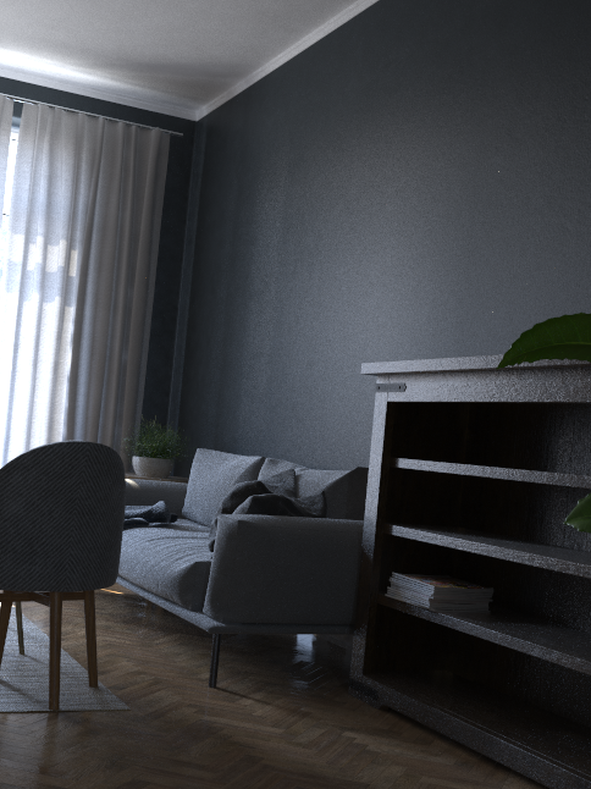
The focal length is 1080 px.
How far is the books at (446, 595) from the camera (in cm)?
361.2
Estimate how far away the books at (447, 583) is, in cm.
361.4
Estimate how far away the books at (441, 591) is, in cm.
361.4
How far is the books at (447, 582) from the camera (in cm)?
361.2
